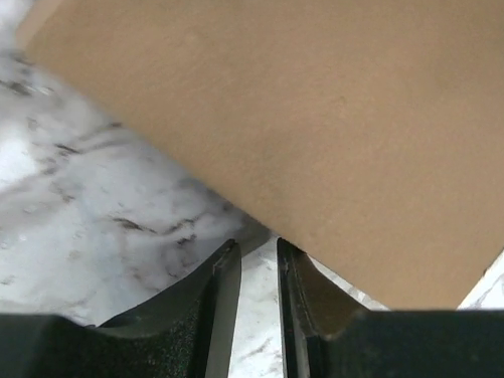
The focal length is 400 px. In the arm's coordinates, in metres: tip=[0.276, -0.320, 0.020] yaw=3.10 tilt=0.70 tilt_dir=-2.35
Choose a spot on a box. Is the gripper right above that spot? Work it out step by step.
Box: pixel (388, 104)
Going straight down, the gripper lands at: (250, 239)
Gap right in the image ≈ 0.037 m
Gap up in the image ≈ 0.054 m
Image right, in the arm's axes = (cos(yaw), sin(yaw)) = (cos(3.10), sin(3.10)) = (-0.999, 0.042)
Image up, in the arm's axes = (-sin(yaw), cos(yaw)) = (-0.042, -0.999)
Move = gap right · image right + gap up · image up = 0.037 · (-0.999, 0.042) + 0.054 · (-0.042, -0.999) = (-0.039, -0.052) m
Goal = tip + move = (0.276, -0.320) + (-0.039, -0.052) = (0.237, -0.372) m
Distance to move = √((-0.039)² + (-0.052)²) = 0.065 m
Lined up (within 0.02 m)? 0.065 ≥ 0.02, so no
